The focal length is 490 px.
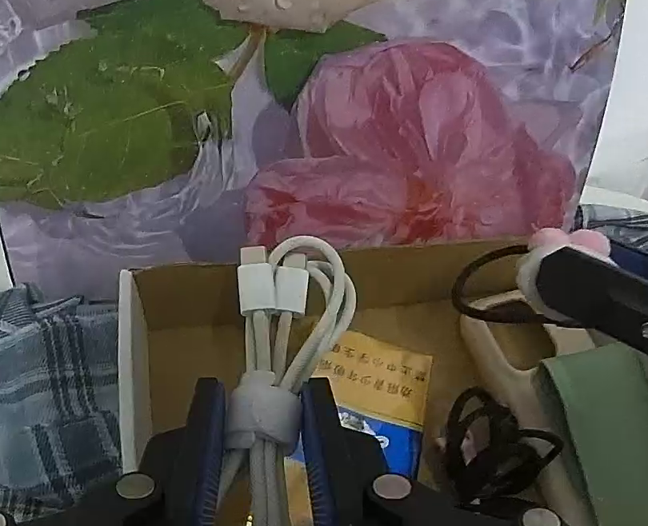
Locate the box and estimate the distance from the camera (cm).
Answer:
(129, 366), 13.8 cm

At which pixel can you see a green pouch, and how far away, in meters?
[615, 446], 0.177 meters

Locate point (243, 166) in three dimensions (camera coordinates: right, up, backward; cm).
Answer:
(-3.1, 3.8, -19.0)

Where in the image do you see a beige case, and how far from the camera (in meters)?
[517,336], 0.219 meters

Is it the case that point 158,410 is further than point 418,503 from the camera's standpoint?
Yes

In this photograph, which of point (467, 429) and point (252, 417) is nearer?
point (252, 417)

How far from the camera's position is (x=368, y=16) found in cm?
16.9

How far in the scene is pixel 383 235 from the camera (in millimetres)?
227

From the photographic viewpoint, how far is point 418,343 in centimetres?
21.2

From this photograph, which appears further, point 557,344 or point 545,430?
point 557,344

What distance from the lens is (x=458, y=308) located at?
0.226 m

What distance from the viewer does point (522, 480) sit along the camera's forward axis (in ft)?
0.554

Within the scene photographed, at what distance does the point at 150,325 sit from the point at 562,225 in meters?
0.220

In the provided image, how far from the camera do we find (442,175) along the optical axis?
0.217 meters

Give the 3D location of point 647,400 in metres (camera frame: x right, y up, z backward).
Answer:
(0.161, -0.065, -0.197)

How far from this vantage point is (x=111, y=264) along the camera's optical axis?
19.7cm

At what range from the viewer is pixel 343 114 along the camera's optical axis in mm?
189

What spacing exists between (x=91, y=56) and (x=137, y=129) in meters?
0.033

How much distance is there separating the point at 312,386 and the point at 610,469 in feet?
0.484

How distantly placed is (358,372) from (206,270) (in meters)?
0.067

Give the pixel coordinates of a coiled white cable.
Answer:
(271, 414)
